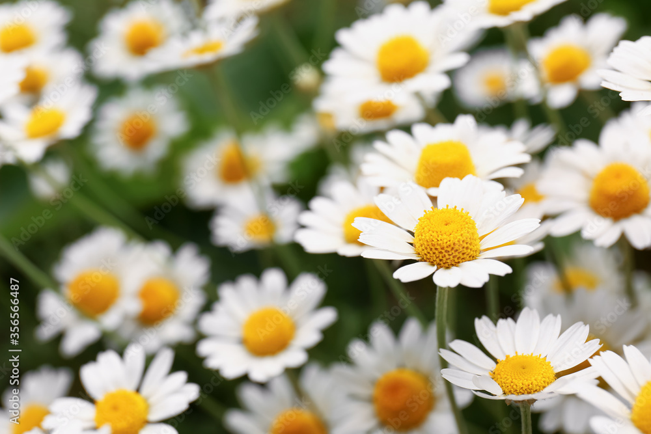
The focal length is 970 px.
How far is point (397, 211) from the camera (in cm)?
16.1
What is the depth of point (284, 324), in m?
0.196
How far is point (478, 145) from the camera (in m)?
0.178
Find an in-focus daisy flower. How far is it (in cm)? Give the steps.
Position in the image: (448, 231)
Edges: (359, 235), (539, 225)
Size in the image = √((539 - 359)² + (235 - 225)²) = 180 px
Actual size ≈ 2.9 cm
Distance = focal length · actual size / size in the image = 970 · 2.9 / 180 = 15.6 cm
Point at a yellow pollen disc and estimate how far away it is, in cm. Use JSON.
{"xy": [523, 374], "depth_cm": 14.7}
